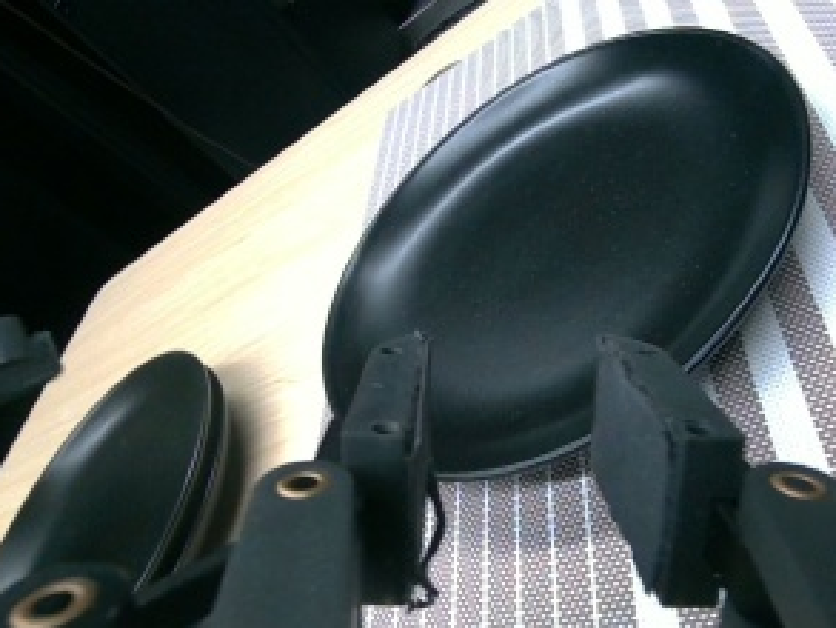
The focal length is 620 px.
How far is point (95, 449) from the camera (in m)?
0.406
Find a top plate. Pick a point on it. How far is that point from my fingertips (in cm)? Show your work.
Where the fingertips would meet: at (507, 378), depth: about 11.2 cm
Top plate: at (592, 218), depth: about 25.7 cm
Forward = object depth - fingertip depth = 25.7 - 11.2 = 14.5 cm
Right of the fingertips: about 4.7 cm
Down from the fingertips: about -5.8 cm
Total distance = sqrt(forward^2 + right^2 + down^2) = sqrt(14.5^2 + 4.7^2 + (-5.8)^2) = 16.3 cm
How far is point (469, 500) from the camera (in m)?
0.224
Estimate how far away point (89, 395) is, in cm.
56.4
